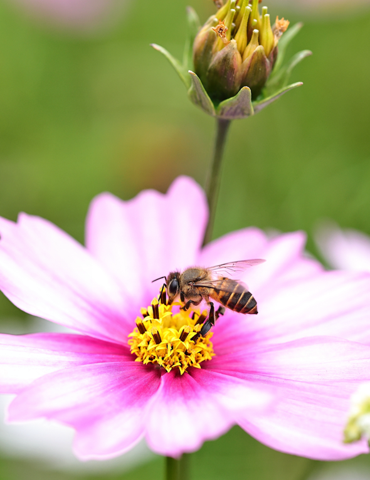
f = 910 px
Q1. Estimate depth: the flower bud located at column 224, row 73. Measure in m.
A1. The flower bud located at column 224, row 73 lies at roughly 0.11 m from the camera.

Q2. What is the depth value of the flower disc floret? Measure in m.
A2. The flower disc floret appears at a camera distance of 0.13 m.

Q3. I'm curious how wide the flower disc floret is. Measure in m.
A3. From the image, the width of the flower disc floret is estimated at 0.01 m.

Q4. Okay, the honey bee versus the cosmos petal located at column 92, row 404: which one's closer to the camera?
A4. Between the cosmos petal located at column 92, row 404 and the honey bee, the nearer to the camera turns out to be the cosmos petal.

